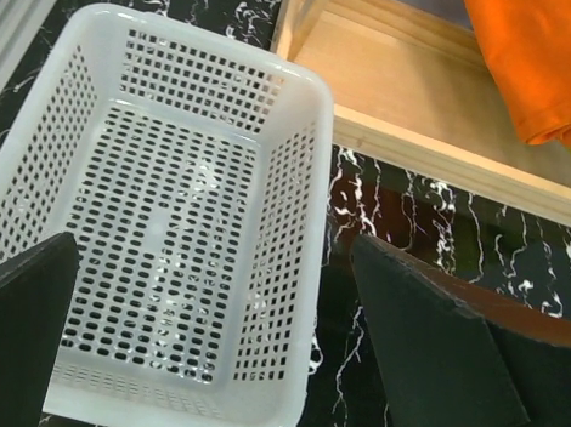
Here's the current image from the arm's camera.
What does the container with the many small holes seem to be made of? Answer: It seems to be made of plastic.
How distant is the white perforated basket at (x=174, y=420) from the gripper fingertips in millimeters? A rough figure will do. Just the number. Answer: 215
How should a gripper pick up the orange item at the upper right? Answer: It looks like soft fabric, so pinch a fold of it and lift gently.
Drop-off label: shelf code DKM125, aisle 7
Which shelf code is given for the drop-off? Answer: DKM125
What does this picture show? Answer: A white perforated basket sits on a dark, white-veined surface beside a light wooden tray with an orange item in it, with dark gripper fingers at the edges of the view.
